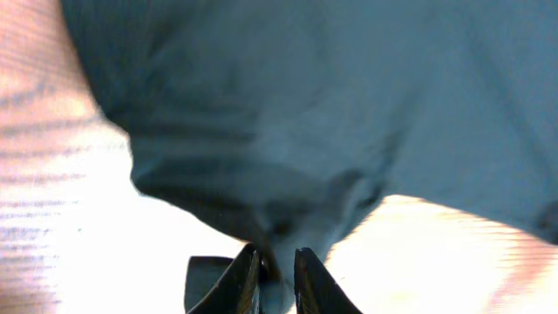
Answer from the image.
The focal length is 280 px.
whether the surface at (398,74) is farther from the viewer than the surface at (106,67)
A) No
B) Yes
B
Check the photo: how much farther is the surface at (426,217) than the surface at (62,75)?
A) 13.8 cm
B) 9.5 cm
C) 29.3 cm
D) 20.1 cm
A
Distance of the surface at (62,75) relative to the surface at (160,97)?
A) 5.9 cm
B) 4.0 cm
B
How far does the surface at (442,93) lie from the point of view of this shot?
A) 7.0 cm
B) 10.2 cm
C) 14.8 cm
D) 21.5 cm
D
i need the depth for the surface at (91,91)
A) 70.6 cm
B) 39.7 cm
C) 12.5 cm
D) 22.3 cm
C
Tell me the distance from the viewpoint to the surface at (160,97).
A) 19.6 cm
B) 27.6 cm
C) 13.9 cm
C
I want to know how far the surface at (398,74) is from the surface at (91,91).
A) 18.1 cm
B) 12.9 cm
A
